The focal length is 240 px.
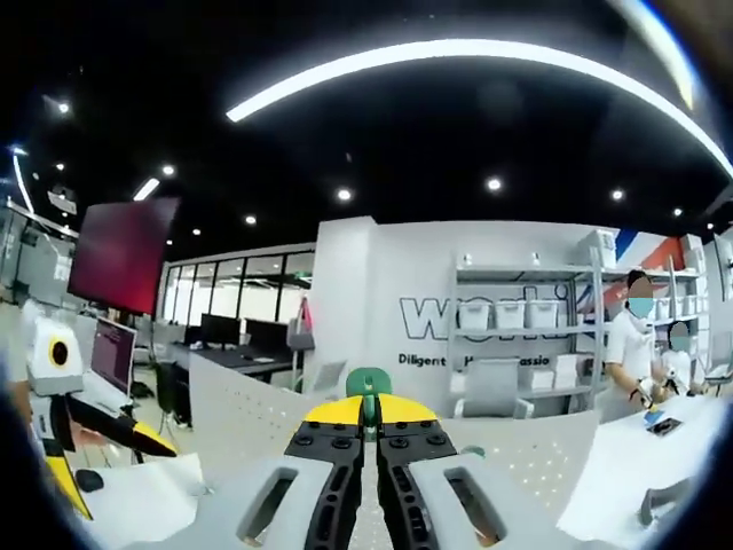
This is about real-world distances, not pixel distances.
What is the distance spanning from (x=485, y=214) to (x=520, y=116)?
1359 mm

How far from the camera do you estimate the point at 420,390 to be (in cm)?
245.8

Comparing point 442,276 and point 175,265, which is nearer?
point 442,276

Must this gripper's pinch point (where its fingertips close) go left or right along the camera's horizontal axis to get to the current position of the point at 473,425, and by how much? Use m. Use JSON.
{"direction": "right", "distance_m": 0.102}

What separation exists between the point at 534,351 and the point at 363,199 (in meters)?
2.818

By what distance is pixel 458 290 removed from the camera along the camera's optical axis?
2547 mm

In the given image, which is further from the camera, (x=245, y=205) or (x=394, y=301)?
(x=245, y=205)

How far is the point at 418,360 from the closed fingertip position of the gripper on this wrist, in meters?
2.591

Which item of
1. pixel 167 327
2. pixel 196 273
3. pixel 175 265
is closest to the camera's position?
pixel 167 327

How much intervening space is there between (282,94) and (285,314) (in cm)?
331.3

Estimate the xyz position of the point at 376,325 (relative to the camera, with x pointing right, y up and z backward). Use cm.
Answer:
(7.1, -48.9, -278.0)

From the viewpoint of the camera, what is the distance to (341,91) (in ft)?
5.209

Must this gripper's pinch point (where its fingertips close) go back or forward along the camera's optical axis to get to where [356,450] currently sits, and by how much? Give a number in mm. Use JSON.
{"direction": "back", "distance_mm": 66}

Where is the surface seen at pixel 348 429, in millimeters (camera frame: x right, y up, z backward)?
(-8, -51, -74)

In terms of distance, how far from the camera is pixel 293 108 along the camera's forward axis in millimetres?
1767

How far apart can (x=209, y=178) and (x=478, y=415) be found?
4226 mm

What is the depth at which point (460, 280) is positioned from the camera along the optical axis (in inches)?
94.14

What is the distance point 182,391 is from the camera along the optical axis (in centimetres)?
172.7

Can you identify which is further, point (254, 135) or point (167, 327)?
point (167, 327)

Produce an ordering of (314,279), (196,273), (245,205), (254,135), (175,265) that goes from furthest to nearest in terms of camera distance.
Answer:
(175,265) > (196,273) > (245,205) > (314,279) > (254,135)

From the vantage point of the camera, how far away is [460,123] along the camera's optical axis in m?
1.752

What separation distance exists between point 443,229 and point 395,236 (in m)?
0.597

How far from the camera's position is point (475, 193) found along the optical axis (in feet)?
8.478

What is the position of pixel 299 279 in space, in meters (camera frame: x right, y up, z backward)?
(-1.161, 0.078, -3.878)

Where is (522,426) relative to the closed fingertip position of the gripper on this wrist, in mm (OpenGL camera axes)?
(158, -104, -67)

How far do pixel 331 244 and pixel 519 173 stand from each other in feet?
7.850

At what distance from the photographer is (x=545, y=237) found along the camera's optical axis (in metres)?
2.324
